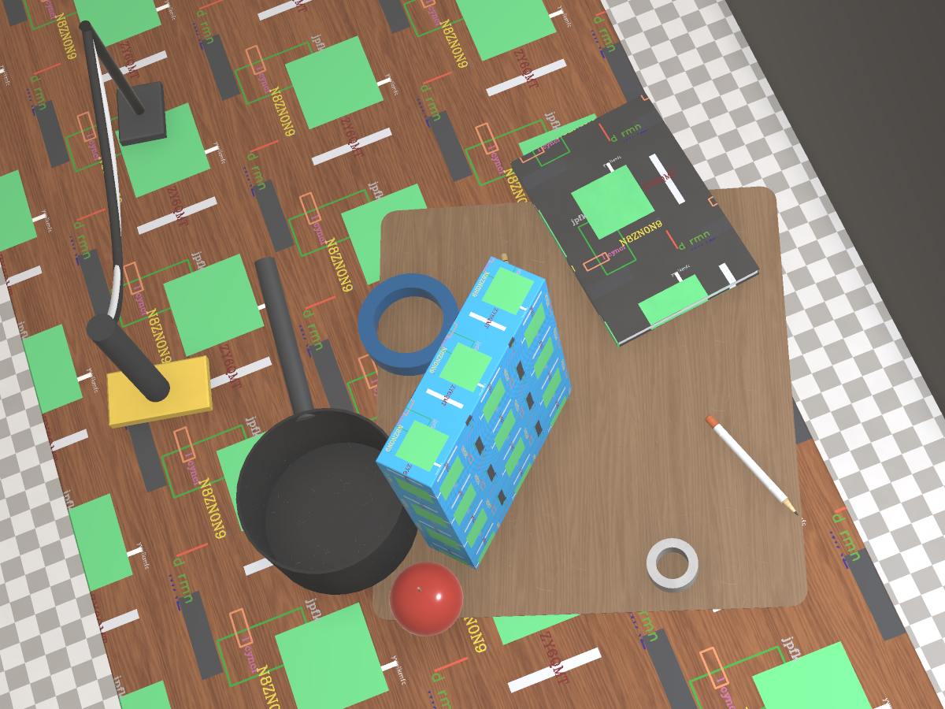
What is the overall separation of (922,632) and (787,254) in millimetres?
584

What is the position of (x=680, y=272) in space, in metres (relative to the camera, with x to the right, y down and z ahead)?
(0.220, -0.086, 1.716)

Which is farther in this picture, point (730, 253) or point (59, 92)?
point (59, 92)

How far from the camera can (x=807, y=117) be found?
93.14 inches

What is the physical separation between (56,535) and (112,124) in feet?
2.470

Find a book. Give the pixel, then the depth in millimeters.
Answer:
[634,220], 1747 millimeters

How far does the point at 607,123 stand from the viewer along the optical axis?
179.5 centimetres

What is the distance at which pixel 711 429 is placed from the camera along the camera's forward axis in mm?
1661

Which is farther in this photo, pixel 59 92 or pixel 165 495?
pixel 59 92

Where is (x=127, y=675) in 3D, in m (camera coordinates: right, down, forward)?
(-0.351, 0.326, 1.652)

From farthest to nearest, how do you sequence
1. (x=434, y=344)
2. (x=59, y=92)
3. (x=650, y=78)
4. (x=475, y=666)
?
1. (x=650, y=78)
2. (x=59, y=92)
3. (x=434, y=344)
4. (x=475, y=666)

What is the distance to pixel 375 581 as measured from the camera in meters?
1.642

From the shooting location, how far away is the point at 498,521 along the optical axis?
1.641 meters

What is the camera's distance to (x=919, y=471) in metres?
2.251

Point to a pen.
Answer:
[750, 462]

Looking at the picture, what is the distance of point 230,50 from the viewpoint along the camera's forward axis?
1.920 meters

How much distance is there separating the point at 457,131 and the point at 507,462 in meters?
0.441

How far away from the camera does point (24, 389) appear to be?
2.495 metres

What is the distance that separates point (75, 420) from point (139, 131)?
1.145 ft
